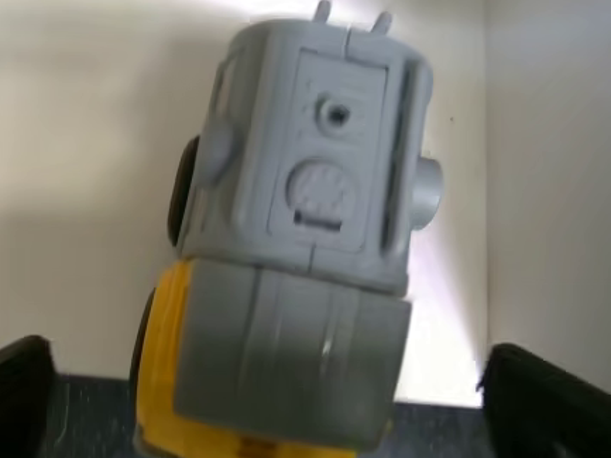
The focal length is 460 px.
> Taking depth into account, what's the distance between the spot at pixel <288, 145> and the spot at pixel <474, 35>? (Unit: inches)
4.9
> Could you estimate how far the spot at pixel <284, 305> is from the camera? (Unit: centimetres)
8.6
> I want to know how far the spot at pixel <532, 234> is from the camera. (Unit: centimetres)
15.4
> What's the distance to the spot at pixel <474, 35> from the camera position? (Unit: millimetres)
175
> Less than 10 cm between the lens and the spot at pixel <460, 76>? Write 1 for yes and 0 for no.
0
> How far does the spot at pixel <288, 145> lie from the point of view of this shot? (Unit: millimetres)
85
